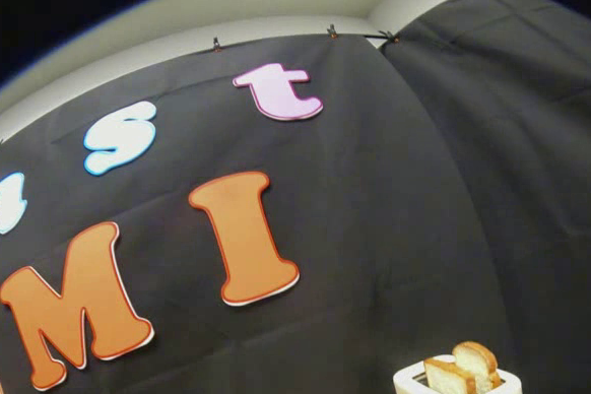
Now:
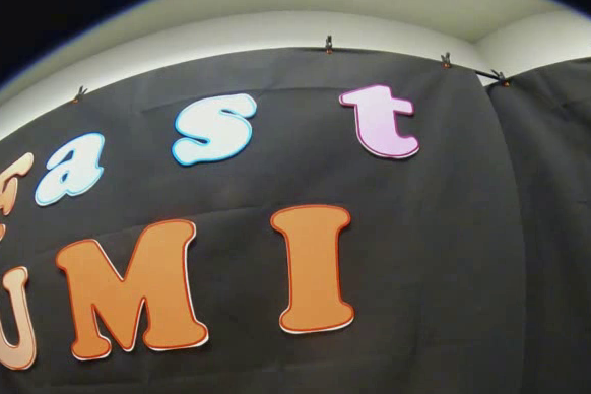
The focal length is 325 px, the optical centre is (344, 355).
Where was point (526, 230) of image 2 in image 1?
[455, 156]
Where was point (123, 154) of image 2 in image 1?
[42, 183]
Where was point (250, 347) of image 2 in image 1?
[199, 332]
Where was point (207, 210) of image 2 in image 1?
[126, 208]
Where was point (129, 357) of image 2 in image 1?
[85, 375]
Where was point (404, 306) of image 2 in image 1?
[350, 253]
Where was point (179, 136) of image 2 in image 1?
[89, 152]
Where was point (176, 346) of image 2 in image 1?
[125, 350]
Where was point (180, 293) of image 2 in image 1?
[116, 294]
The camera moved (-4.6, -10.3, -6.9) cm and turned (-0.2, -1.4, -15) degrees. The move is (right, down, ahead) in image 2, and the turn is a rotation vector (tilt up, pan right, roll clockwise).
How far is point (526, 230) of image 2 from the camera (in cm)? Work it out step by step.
In image 1: (455, 156)
Lens distortion: too large to triangulate
Estimated depth ≈ 70.7 cm
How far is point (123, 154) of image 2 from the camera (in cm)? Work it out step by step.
In image 1: (42, 183)
Lens distortion: too large to triangulate
Estimated depth ≈ 45.7 cm
